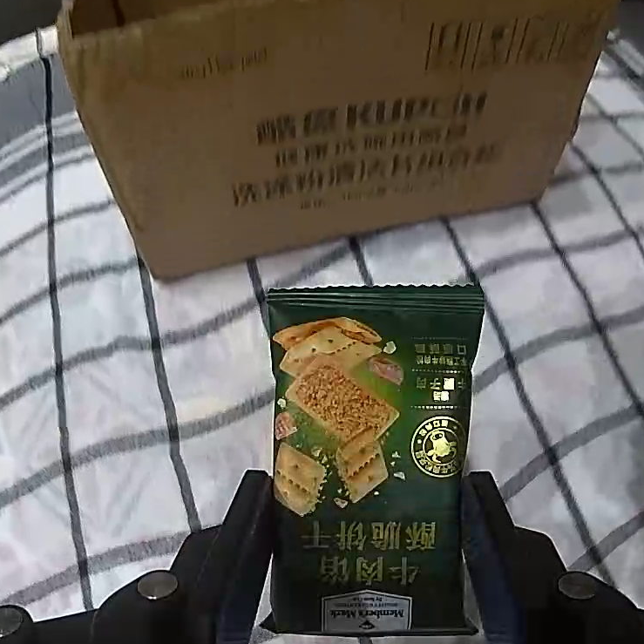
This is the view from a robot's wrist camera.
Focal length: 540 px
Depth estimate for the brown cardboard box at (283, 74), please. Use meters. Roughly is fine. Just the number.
0.18
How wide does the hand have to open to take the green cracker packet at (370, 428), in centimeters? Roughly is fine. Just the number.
4
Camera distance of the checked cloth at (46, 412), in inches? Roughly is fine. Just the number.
10
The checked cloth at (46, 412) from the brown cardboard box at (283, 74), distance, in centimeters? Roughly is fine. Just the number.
20
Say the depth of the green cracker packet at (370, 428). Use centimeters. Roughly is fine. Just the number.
12
